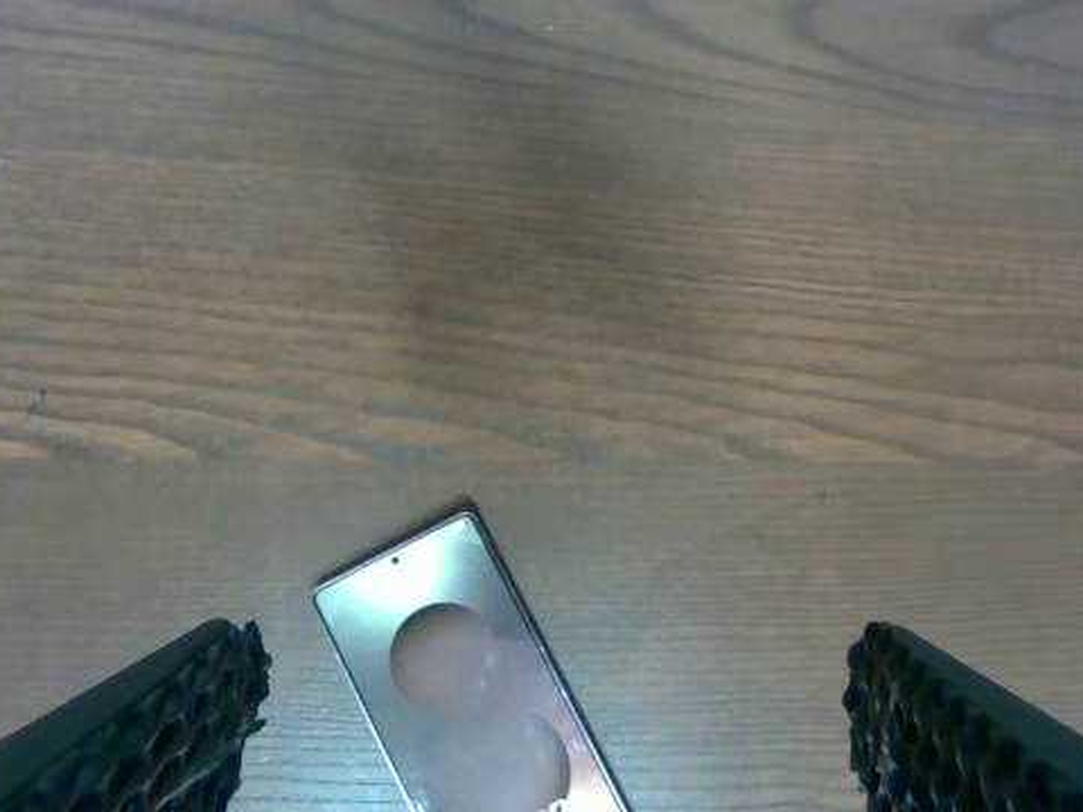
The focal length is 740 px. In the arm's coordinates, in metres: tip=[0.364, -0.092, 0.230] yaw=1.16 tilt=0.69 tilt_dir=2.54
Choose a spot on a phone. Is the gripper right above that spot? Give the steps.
Phone: at (459, 686)
Going straight down, the gripper lands at: (475, 596)
Error right in the image ~ -0.005 m
Error up in the image ~ -0.038 m
Image right, in the arm's axes = (cos(yaw), sin(yaw)) = (cos(1.16), sin(1.16)) = (0.399, 0.917)
Image up, in the arm's axes = (-sin(yaw), cos(yaw)) = (-0.917, 0.399)
Move = error right * image right + error up * image up = -0.005 * (0.399, 0.917) + (-0.038) * (-0.917, 0.399) = (0.033, -0.020) m
Target = tip + move = (0.364, -0.092) + (0.033, -0.020) = (0.397, -0.112) m
Length of the move = sqrt(0.033**2 + (-0.020)**2) = 0.039 m
Lined up (within 0.02 m)? 0.039 >= 0.02, so no
